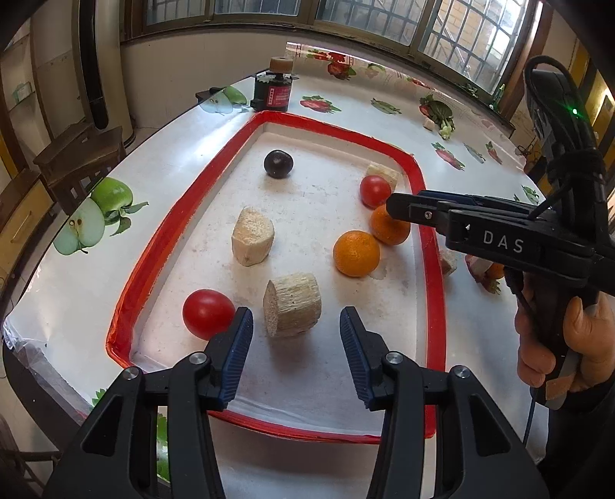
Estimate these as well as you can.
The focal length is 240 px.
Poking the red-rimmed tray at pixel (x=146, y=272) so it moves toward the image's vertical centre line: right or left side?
left
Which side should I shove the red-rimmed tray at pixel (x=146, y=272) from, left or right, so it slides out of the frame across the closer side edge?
right
